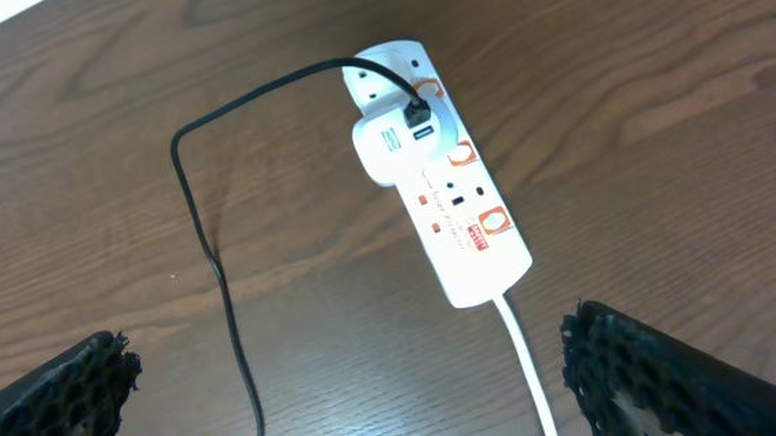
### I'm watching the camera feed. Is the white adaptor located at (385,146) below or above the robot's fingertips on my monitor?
above

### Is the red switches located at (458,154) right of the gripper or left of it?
right

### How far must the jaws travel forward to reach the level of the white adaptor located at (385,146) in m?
0.217

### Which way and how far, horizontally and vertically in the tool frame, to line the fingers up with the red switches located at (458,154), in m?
right by 0.092 and down by 0.041

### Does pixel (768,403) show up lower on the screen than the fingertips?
yes

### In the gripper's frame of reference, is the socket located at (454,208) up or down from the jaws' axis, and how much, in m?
down by 0.072

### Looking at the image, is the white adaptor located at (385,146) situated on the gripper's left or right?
right

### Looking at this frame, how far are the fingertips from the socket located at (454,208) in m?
0.242

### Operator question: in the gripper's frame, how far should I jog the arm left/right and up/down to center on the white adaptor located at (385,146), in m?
right by 0.035 and down by 0.027

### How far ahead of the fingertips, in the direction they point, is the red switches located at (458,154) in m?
0.240

